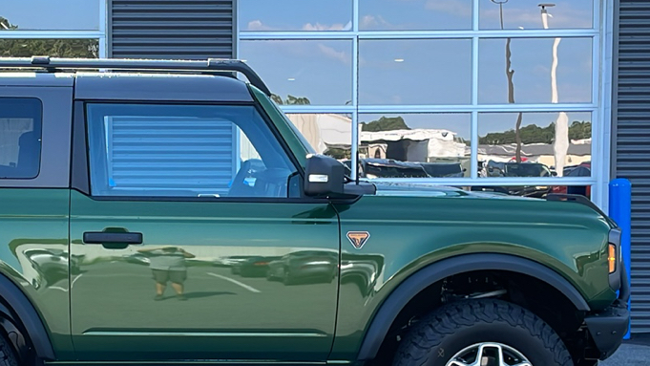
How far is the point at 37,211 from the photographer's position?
19.6ft

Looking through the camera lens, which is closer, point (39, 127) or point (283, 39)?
point (39, 127)

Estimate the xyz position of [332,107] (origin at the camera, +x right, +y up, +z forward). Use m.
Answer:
(0.06, 0.64, 11.32)

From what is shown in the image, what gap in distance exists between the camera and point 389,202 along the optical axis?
6.32 meters

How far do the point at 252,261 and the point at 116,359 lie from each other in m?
0.80

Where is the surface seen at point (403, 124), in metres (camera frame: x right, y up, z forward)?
(0.65, 0.49, 11.38)

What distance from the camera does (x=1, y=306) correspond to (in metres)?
6.06

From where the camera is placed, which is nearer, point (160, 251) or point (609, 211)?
point (160, 251)

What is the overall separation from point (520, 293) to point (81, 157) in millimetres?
2271

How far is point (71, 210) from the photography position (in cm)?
601

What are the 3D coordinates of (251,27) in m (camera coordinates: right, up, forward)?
(-0.63, 1.31, 11.26)

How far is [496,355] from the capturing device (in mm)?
6230

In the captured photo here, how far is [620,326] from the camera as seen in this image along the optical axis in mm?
6373

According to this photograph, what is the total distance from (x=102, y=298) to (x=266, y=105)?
121cm

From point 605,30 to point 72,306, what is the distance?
6.75 meters

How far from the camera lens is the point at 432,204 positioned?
6.35 m

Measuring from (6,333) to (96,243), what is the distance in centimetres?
77

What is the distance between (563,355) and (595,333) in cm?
22

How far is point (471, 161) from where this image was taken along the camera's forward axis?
37.5ft

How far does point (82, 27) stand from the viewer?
11078 mm

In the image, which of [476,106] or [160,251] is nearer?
[160,251]
